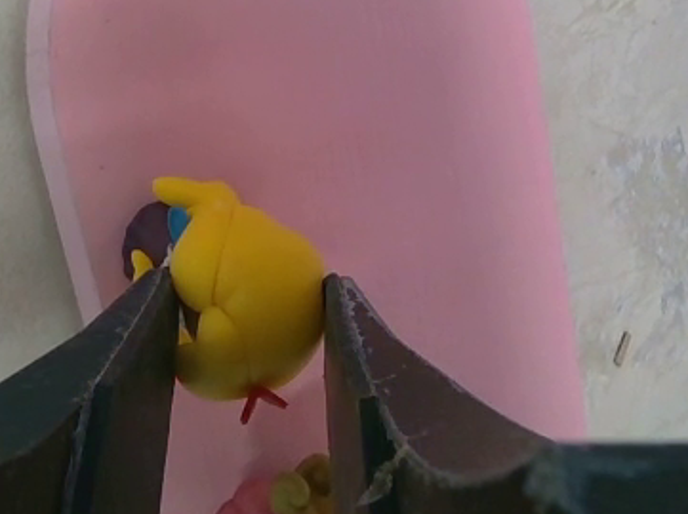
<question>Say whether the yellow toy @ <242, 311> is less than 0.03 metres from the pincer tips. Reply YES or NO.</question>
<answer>YES.</answer>
